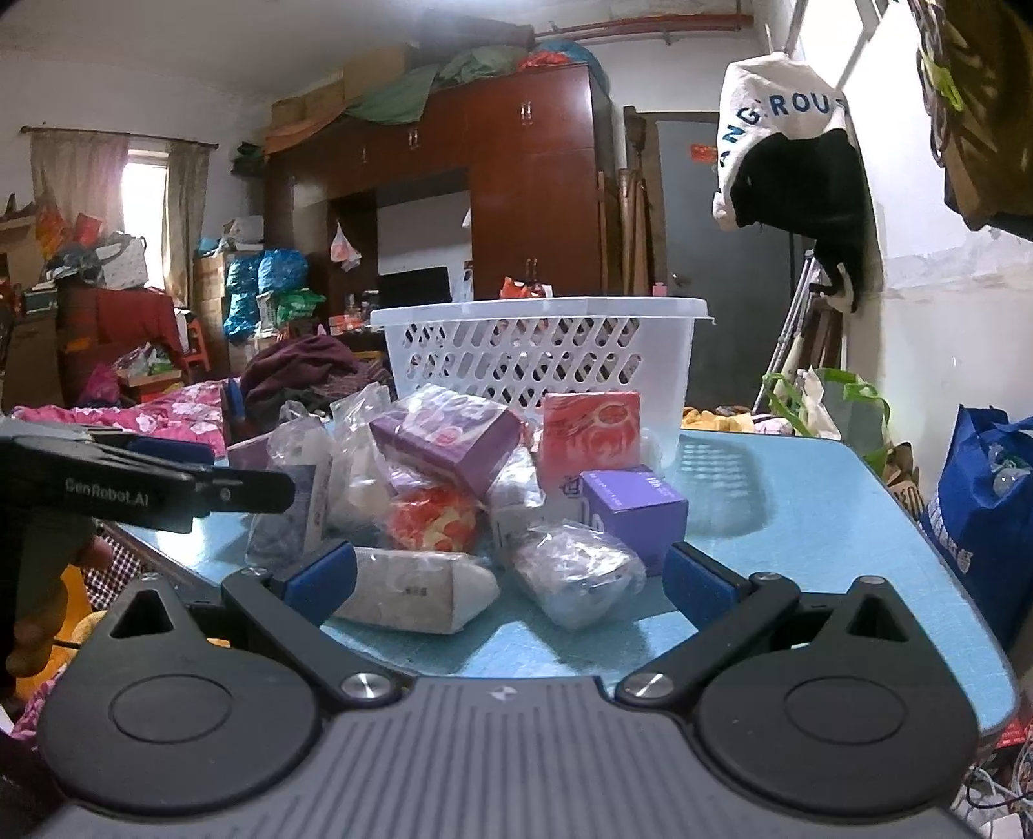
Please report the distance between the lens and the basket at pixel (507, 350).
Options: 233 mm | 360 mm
360 mm

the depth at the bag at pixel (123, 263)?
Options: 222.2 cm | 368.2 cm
222.2 cm

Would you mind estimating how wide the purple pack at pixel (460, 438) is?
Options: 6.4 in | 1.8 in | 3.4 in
1.8 in

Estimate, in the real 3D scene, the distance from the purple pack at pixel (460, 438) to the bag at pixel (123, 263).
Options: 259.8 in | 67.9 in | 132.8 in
132.8 in

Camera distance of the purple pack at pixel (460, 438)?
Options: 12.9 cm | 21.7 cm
21.7 cm

